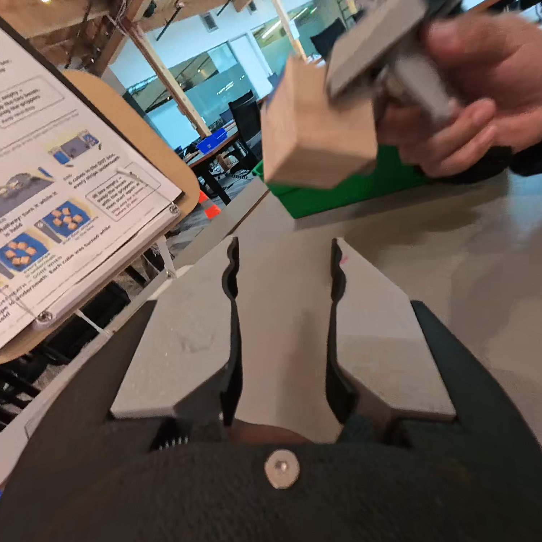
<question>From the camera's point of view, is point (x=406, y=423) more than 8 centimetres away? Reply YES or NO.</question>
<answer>NO</answer>
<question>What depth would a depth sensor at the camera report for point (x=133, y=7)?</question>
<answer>~481.9 centimetres</answer>
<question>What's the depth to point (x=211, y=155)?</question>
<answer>~282.0 centimetres</answer>
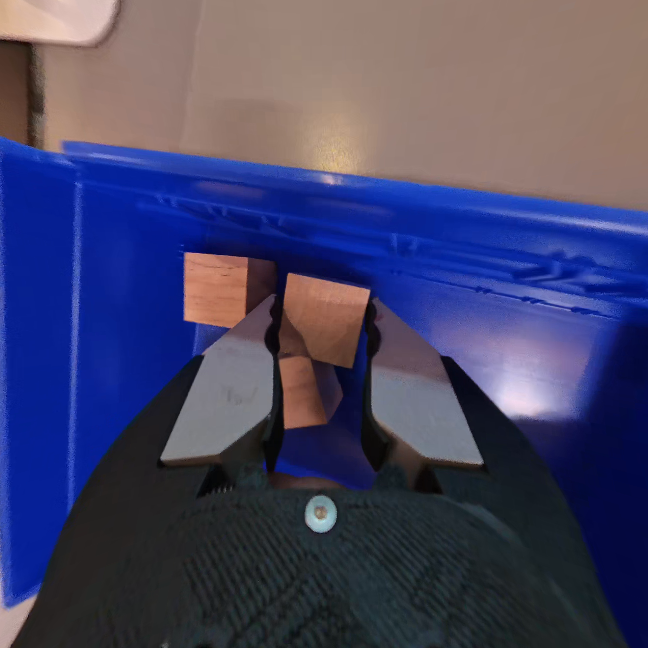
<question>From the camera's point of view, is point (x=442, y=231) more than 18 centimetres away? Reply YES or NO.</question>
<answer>NO</answer>
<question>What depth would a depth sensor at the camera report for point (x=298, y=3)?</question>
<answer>~15.5 centimetres</answer>
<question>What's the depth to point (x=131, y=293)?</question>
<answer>~15.0 centimetres</answer>
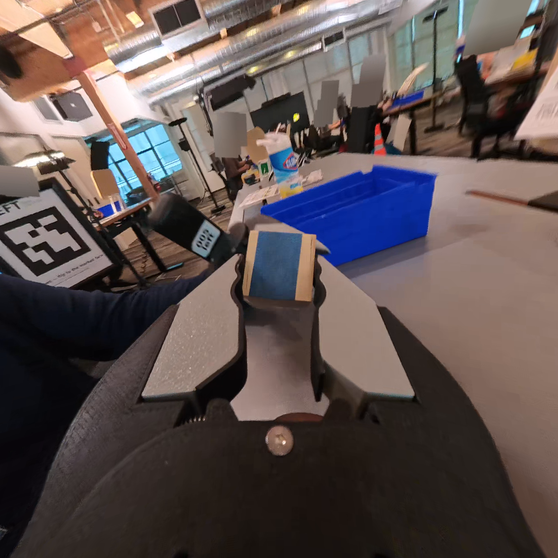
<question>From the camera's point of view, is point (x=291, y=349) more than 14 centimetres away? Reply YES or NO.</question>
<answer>YES</answer>
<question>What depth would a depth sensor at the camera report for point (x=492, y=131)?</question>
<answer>~213.2 centimetres</answer>
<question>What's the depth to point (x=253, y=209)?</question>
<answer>~104.1 centimetres</answer>
